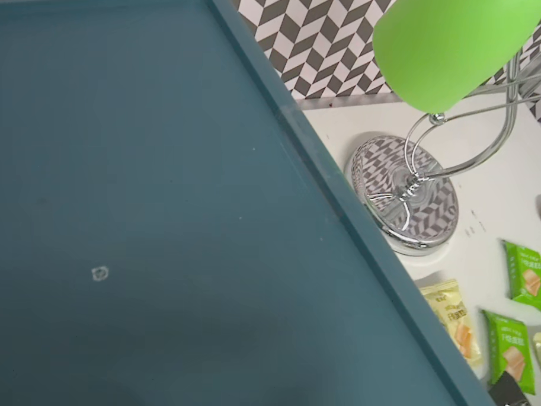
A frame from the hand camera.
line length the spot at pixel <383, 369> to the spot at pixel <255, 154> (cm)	8.8
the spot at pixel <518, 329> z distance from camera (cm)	44.0
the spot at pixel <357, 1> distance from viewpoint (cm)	41.8
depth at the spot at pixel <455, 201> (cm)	48.2
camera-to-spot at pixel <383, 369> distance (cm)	13.7
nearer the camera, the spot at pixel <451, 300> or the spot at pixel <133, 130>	spot at pixel <133, 130>
